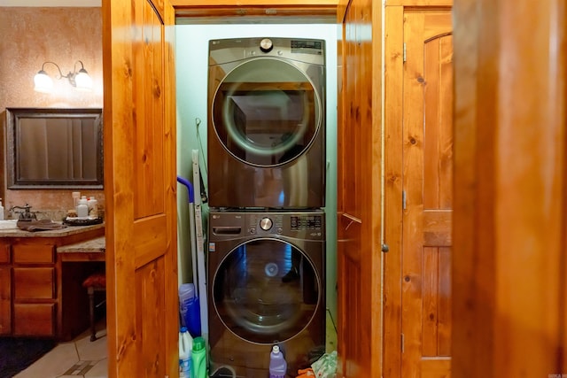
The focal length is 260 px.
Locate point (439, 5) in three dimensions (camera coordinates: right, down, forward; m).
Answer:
(0.73, -0.86, 1.21)

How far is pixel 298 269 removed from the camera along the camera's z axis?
148 cm

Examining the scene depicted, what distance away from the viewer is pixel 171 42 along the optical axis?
4.17 ft

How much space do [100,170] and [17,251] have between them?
0.84 m

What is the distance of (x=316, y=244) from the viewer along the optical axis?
1456 millimetres

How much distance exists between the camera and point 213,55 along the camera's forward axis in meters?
1.51

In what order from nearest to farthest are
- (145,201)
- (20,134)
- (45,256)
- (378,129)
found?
(378,129), (145,201), (45,256), (20,134)

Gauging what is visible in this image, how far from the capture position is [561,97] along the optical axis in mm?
295

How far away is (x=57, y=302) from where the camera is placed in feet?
6.23

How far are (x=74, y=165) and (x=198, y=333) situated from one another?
1934 millimetres

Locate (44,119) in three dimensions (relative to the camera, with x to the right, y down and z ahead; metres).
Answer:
(-2.16, -0.63, 2.33)

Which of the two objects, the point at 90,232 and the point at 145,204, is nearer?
the point at 145,204

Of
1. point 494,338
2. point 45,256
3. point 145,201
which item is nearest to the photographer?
point 494,338

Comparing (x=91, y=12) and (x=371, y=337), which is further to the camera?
(x=91, y=12)

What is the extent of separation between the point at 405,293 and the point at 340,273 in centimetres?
33

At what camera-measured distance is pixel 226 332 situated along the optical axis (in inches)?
58.1

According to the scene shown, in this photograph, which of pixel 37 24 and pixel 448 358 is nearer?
pixel 448 358

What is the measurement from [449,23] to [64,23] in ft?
10.1

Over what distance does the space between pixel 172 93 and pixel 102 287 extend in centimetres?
159

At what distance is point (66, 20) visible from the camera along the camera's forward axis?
2.34 meters

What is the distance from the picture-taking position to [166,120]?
1.22 metres

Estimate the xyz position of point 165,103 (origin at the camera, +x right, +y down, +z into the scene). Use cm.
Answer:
(-55, -40, 121)

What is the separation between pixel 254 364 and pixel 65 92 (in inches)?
109
